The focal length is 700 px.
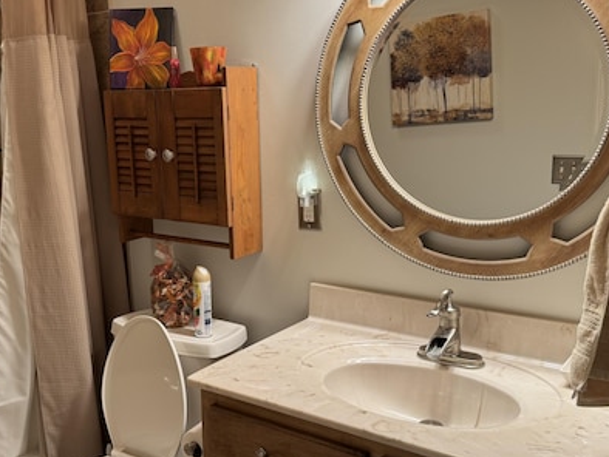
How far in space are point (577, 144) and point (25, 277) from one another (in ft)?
5.31

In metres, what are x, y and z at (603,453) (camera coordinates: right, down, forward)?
(0.51, 0.39, 1.26)

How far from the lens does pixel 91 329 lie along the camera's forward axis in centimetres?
231

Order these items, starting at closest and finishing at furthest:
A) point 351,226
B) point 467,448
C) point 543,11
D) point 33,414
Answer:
point 467,448
point 543,11
point 351,226
point 33,414

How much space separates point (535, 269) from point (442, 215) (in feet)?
0.80

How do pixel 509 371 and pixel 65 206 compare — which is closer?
pixel 509 371

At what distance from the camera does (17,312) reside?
224 cm

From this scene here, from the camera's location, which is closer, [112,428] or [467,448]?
[467,448]

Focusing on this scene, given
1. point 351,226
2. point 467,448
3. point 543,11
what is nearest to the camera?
point 467,448

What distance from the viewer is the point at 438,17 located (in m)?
1.67

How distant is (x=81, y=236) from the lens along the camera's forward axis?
2250mm

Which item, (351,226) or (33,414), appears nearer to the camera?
(351,226)

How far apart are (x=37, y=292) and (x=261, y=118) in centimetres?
89

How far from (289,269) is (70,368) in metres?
0.79

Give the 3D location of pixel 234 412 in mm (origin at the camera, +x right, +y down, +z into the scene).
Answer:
(-156, 407, 1552)

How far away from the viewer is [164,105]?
1987mm

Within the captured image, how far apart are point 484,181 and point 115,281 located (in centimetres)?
131

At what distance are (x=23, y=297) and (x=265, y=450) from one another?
3.70 feet

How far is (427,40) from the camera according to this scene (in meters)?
1.69

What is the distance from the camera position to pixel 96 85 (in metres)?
2.29

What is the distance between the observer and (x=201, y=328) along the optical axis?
2048 mm

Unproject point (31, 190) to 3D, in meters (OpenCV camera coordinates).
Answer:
(-0.85, -0.12, 2.13)

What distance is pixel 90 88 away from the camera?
227cm
